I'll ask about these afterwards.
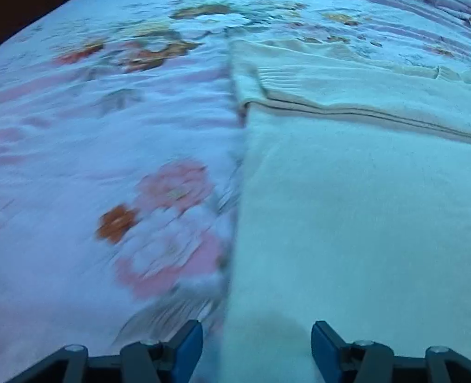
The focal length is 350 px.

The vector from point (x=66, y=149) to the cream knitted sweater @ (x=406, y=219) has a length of 30 cm.
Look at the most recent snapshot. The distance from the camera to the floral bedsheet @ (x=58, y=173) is 28 cm.
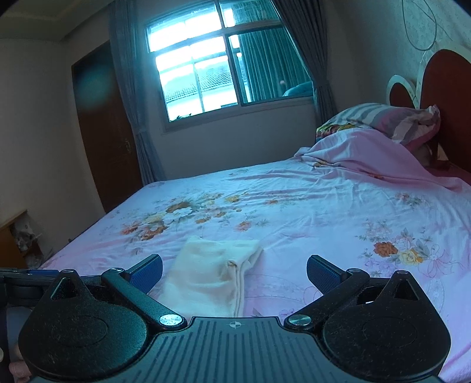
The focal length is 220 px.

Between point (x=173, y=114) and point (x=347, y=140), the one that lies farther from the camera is point (x=173, y=114).
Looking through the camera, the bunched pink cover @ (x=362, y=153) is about 83 cm away.
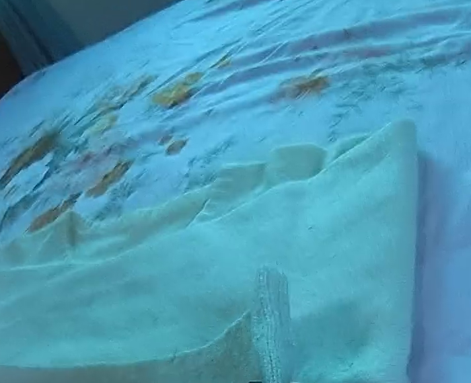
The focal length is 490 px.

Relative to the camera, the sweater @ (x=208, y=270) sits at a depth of 28 cm.
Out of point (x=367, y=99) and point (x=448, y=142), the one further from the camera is point (x=367, y=99).
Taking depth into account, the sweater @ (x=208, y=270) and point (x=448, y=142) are 16 cm apart.
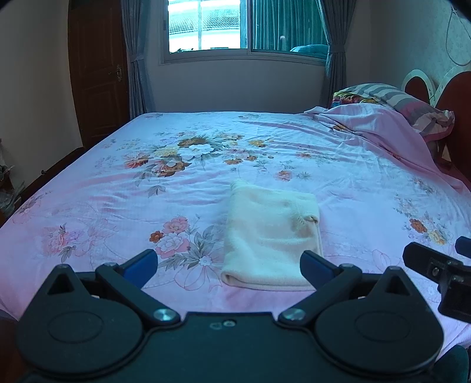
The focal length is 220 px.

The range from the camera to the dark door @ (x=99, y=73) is 184 cm.
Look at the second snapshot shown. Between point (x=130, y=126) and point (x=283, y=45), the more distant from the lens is point (x=130, y=126).
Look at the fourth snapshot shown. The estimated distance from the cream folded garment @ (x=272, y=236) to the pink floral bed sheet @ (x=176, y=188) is 31 cm.
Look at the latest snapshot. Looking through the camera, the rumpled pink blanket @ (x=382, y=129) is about 79 cm away.
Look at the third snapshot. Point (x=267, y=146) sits 37 cm from the camera.
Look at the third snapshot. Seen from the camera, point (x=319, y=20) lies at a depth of 56 cm.
